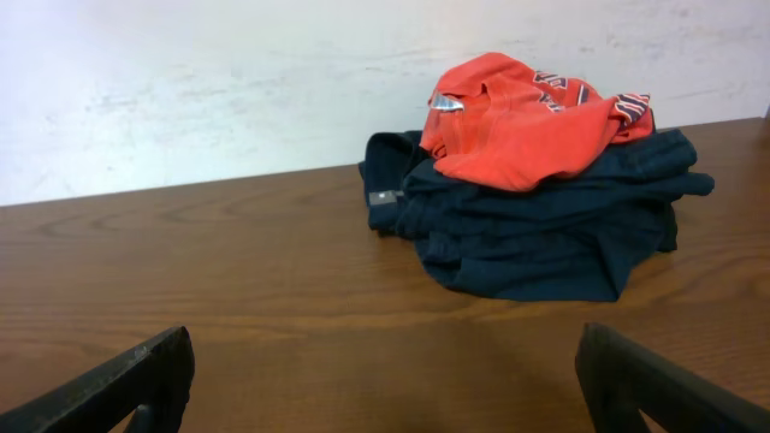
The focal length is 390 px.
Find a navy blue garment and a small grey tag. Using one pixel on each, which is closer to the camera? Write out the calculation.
Navy blue garment: at (551, 242), depth: about 34.2 cm
Small grey tag: at (383, 197), depth: about 43.0 cm
Compare the depths: 34.2 < 43.0
Closer to the camera: navy blue garment
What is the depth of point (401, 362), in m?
0.291
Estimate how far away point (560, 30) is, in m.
0.520
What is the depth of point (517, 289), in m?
0.332
